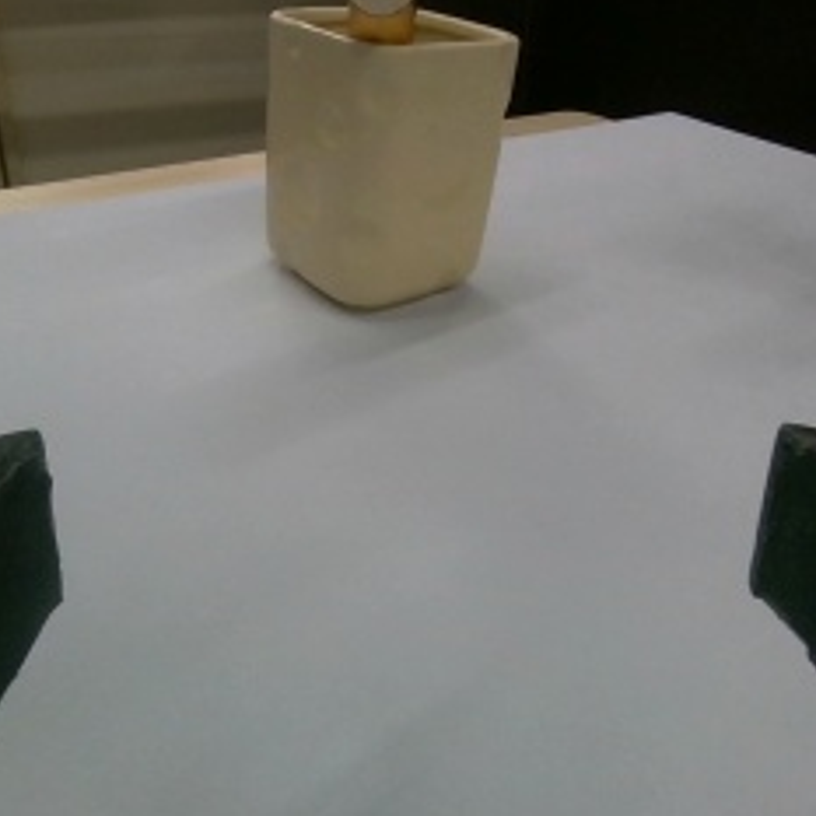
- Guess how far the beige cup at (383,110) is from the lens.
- 0.276 m
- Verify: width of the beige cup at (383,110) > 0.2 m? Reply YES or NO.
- NO
